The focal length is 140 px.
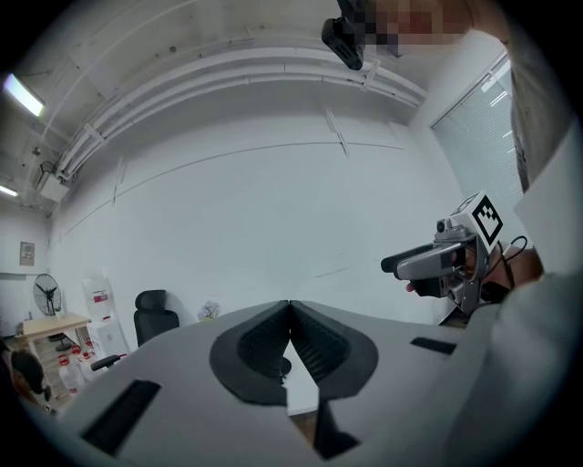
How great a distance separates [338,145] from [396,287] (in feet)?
4.250

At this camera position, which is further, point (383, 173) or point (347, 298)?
point (383, 173)

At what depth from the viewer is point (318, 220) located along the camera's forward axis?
93.4cm

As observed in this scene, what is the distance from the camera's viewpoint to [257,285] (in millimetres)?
835

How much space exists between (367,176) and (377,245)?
0.585 metres

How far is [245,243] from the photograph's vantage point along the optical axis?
0.871m

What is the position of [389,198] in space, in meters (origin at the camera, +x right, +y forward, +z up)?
(0.850, 1.020, 0.301)

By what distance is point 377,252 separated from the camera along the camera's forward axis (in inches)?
36.68

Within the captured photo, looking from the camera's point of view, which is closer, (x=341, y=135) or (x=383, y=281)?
(x=383, y=281)

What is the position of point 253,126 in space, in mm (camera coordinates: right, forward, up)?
(-333, 1027, 958)

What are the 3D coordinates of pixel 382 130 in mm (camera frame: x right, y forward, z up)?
(1029, 1169, 1156)

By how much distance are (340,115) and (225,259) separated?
5.693ft

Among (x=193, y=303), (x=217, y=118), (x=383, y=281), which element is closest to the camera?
(x=193, y=303)

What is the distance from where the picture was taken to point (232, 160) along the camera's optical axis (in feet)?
3.130

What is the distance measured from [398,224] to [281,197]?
99.6 cm

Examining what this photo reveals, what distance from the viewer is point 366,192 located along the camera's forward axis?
3.295ft

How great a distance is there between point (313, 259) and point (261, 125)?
1.222 meters

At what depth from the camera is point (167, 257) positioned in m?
0.807

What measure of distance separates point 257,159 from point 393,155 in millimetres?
1355

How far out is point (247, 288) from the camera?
2.713 ft

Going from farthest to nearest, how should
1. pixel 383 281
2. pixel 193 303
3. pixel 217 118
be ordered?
1. pixel 217 118
2. pixel 383 281
3. pixel 193 303

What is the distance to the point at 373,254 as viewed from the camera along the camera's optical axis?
0.927 metres

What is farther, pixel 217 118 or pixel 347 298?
pixel 217 118
